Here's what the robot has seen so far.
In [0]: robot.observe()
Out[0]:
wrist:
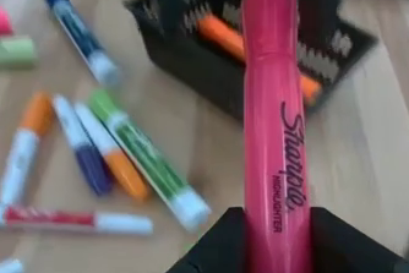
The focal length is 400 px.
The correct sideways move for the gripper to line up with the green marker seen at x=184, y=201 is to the left.
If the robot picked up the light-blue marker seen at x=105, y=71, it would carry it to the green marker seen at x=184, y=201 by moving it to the right in the frame.
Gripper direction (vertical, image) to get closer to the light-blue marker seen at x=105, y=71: up.
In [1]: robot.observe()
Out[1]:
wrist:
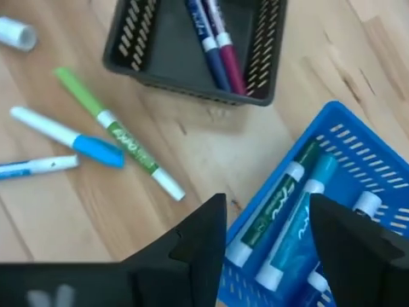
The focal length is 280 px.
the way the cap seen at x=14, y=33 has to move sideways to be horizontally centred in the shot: right.
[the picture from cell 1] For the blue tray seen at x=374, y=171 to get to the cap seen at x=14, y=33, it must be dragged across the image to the left.
